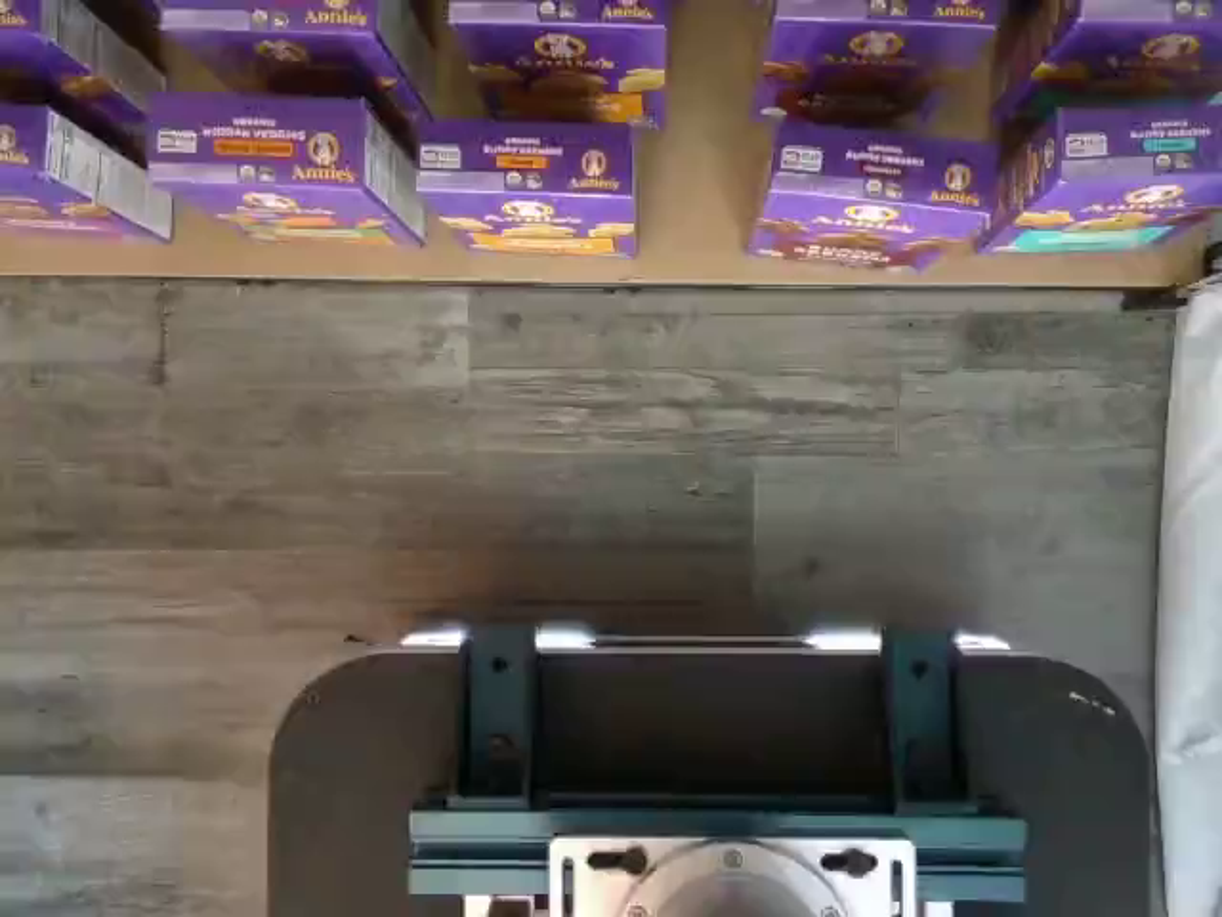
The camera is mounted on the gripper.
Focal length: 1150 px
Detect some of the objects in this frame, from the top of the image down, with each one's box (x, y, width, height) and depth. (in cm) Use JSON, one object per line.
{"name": "purple snack box", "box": [449, 0, 221, 126], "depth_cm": 76.6}
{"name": "purple snack box", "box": [754, 0, 250, 126], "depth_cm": 76.0}
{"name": "purple snack box", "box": [160, 0, 277, 126], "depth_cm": 74.8}
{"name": "purple snack box", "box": [0, 0, 164, 155], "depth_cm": 75.4}
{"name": "purple snack box", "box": [995, 0, 227, 120], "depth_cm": 73.0}
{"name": "purple snack box", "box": [147, 94, 279, 151], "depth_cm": 72.2}
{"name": "purple snack box", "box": [0, 103, 172, 138], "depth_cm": 74.9}
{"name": "purple snack box", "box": [981, 105, 241, 147], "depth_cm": 71.5}
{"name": "purple snack box", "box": [748, 120, 247, 149], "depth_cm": 71.4}
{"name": "purple snack box", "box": [418, 122, 218, 134], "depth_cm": 72.1}

